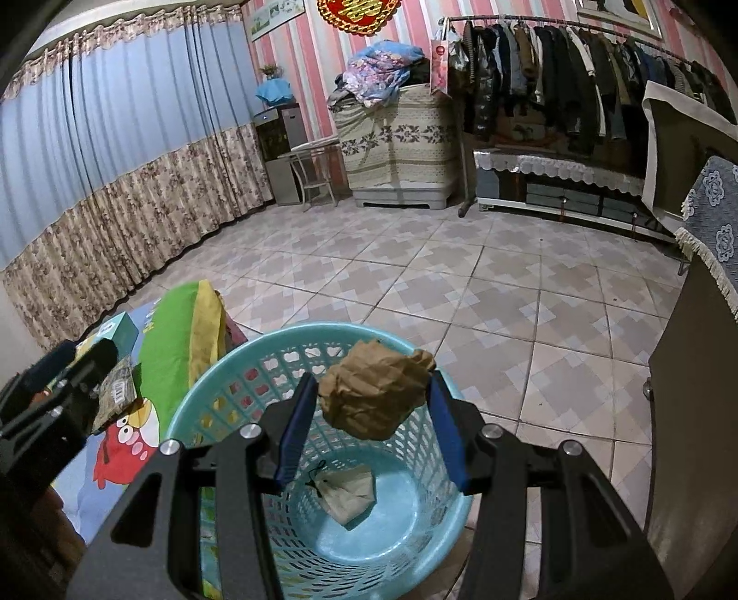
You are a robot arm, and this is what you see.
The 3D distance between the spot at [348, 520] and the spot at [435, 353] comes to 0.631m.
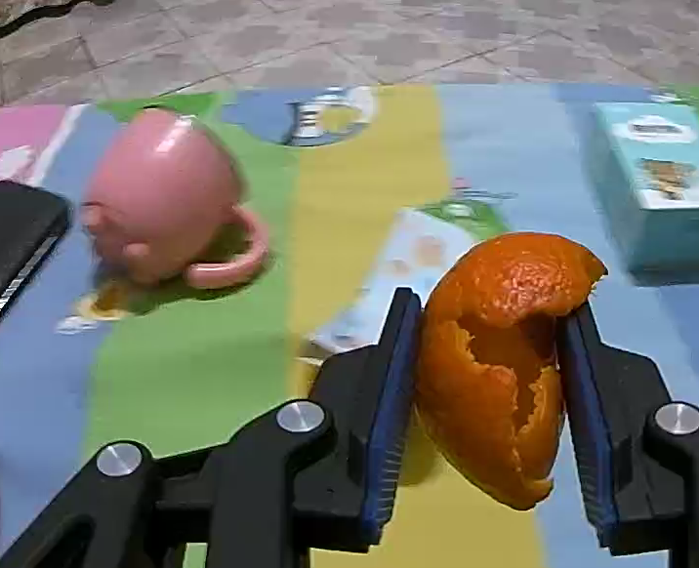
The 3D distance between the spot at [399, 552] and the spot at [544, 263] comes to 0.157m.
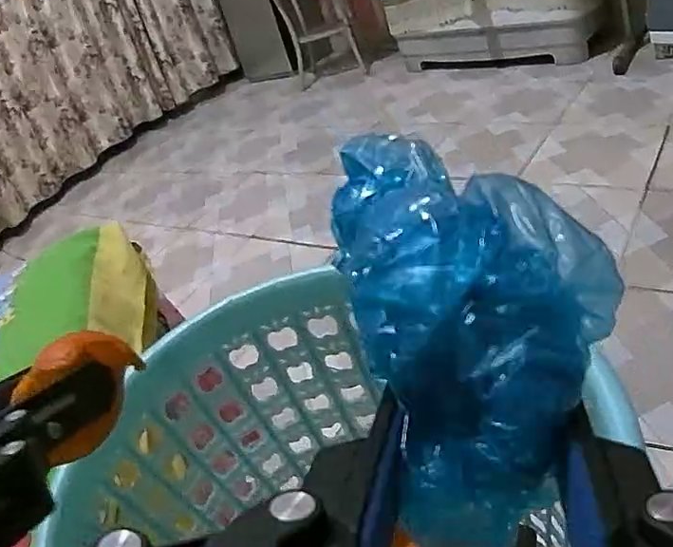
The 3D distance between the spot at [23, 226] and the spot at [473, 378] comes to 2.801m.
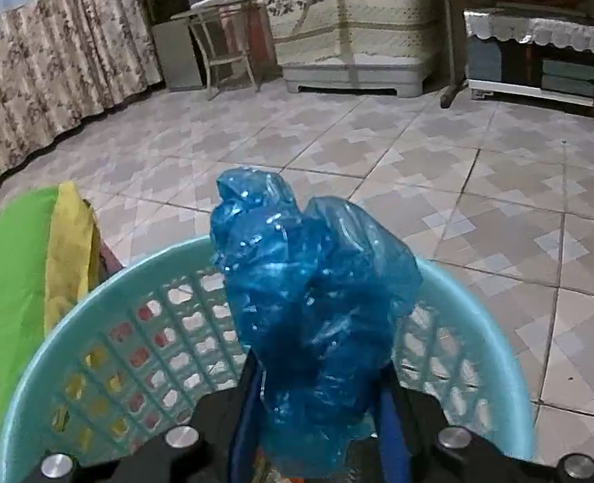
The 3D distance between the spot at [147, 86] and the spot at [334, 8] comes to 1.650m.
